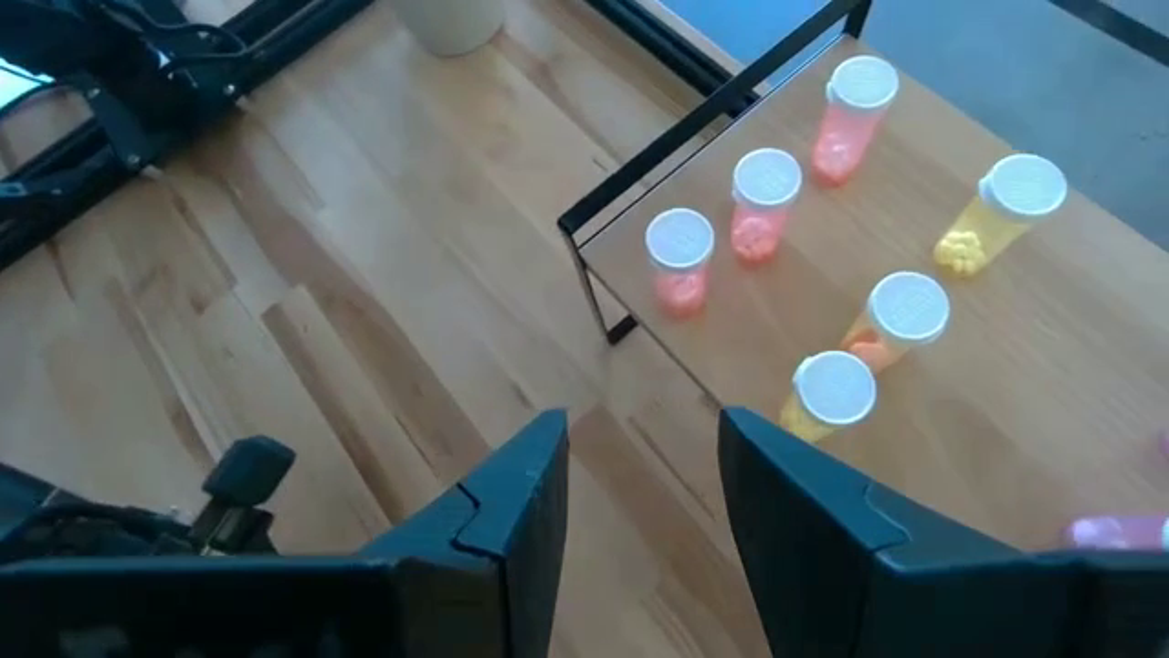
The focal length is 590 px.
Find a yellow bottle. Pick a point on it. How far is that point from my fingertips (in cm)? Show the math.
Where the fingertips would meet: pixel (654, 430), depth ≈ 10.9 cm
Yellow bottle: pixel (1020, 198), depth ≈ 22.1 cm
Ahead = object depth - fingertip depth = 22.1 - 10.9 = 11.2 cm
Right of the fingertips ≈ 14.9 cm
Down from the fingertips ≈ -6.8 cm
Straight-line distance = √(ahead² + right² + down²) = √(11.2² + 14.9² + (-6.8)²) = 19.8 cm
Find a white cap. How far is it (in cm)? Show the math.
Location: (833, 381)
Edges: (795, 388), (875, 388)
Apparent span = 875 - 795 = 80 px
True span ≈ 2.7 cm
Depth = focal length · true span / apparent span = 590 · 2.7 / 80 = 19.9 cm
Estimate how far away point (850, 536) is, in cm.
6.4
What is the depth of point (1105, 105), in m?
1.390
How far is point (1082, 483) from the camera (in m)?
0.242
